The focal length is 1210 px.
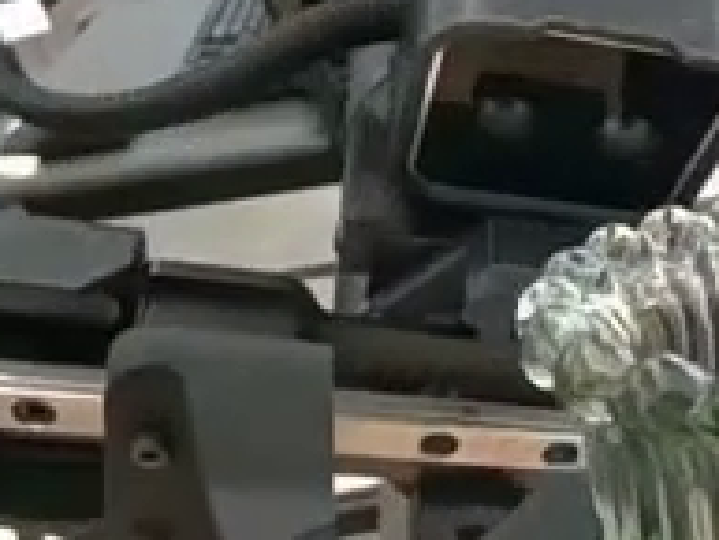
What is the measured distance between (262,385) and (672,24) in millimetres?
75

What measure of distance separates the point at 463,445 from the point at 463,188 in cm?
4.1

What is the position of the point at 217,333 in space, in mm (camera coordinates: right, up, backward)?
(-19, -9, -184)

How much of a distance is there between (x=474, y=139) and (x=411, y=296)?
0.029 meters

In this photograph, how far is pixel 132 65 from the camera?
4.695 ft

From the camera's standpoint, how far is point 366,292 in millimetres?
204

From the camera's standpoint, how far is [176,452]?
0.179 metres

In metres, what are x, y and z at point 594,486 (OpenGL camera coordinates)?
(0.017, -0.016, -0.088)

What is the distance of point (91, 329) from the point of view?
0.195 meters

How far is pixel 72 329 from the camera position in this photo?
19.6cm

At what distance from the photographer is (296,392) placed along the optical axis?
0.174 metres

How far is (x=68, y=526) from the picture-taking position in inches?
8.34

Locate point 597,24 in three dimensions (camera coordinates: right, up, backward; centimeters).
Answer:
(3.1, 3.2, -15.8)

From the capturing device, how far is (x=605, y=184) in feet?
0.626

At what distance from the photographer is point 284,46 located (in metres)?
0.207
